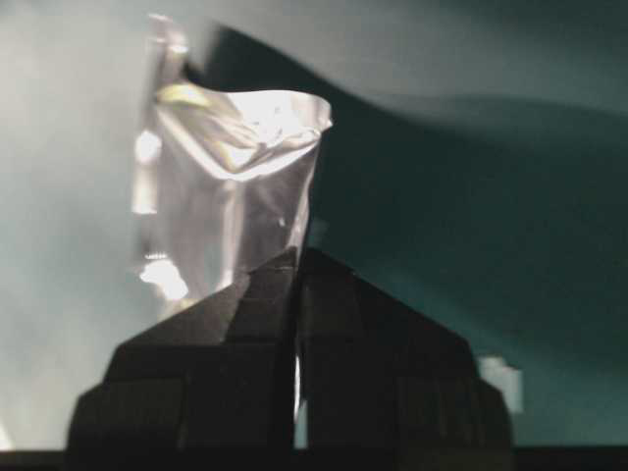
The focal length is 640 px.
- Which of these two is further from the camera: the spot at pixel [517, 128], the spot at pixel [340, 96]?
= spot at pixel [340, 96]
- Work out how far the spot at pixel [390, 126] is from the camera's viewpoint. Give it in centimetres. Leave out the unit.
= 19.8
- Give me the range from the camera to the spot at pixel [223, 183]. Give it in centimetres. Leave out the unit.
= 24.3
- Camera-to-spot at pixel [619, 49] range in centimetres? Leave out the unit.
= 14.9
- Are the camera and the spot at pixel [618, 319] more than 6.5 cm apart? Yes or no?
= Yes
- Guess how far the spot at pixel [45, 382] is from the lens. Give it in centimetres. Leave out the unit.
= 40.9
